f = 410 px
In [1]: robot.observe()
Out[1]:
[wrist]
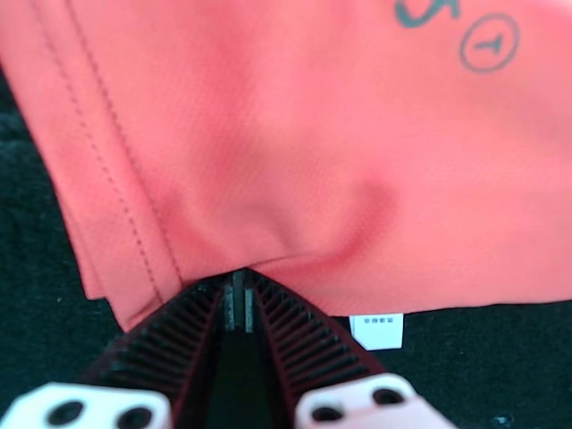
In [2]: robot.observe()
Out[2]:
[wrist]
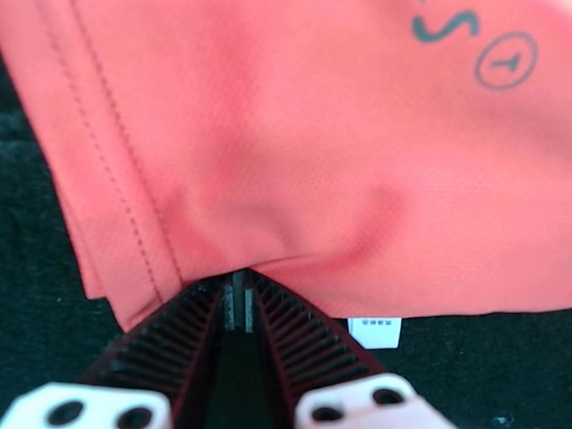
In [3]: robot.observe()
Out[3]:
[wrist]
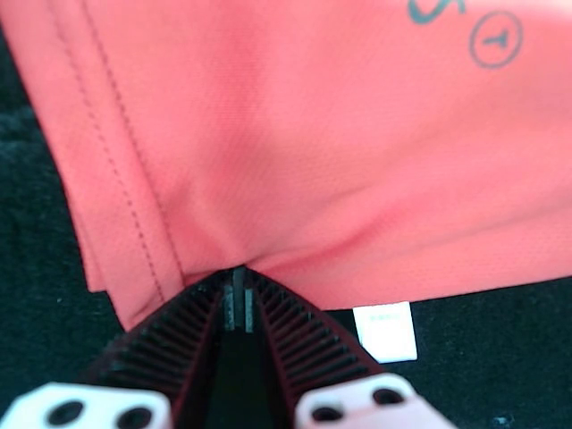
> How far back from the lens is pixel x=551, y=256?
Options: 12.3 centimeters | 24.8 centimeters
12.3 centimeters
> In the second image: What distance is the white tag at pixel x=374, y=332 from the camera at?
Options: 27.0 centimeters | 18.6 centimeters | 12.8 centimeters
12.8 centimeters
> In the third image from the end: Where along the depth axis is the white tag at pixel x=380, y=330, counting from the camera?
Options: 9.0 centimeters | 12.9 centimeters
12.9 centimeters
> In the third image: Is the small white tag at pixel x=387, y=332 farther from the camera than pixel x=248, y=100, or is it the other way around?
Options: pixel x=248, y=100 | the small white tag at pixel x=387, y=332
the small white tag at pixel x=387, y=332
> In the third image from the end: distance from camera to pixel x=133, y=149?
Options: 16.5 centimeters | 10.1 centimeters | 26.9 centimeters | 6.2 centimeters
10.1 centimeters
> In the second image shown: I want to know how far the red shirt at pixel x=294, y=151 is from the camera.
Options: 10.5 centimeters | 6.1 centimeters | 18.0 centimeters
10.5 centimeters
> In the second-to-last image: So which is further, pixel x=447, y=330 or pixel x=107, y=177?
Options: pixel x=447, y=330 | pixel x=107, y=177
pixel x=447, y=330
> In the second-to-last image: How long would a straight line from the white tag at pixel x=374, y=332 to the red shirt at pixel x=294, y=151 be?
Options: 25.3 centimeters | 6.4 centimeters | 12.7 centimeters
6.4 centimeters
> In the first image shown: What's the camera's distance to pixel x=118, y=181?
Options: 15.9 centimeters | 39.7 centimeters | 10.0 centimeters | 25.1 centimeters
10.0 centimeters
